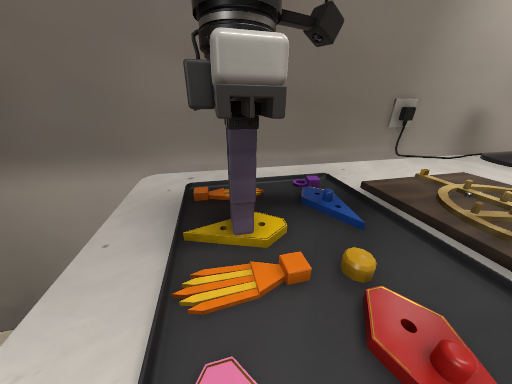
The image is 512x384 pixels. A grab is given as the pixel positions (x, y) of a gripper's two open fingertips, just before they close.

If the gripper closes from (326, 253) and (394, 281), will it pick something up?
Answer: Yes

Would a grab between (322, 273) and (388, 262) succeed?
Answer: Yes

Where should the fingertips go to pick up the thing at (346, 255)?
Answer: [[330, 257], [387, 280]]

